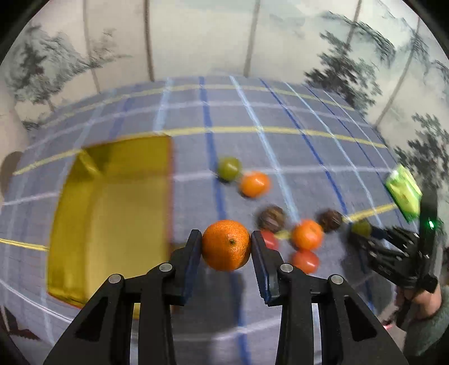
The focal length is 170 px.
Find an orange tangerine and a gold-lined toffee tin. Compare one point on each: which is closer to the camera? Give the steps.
Orange tangerine: at (226, 245), depth ≈ 10.8 cm
Gold-lined toffee tin: at (112, 219), depth ≈ 20.5 cm
Compare the depths: 10.8 < 20.5
Closer: orange tangerine
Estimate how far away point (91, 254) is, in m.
0.17
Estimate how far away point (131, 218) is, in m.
0.21
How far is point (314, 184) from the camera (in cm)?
26.9
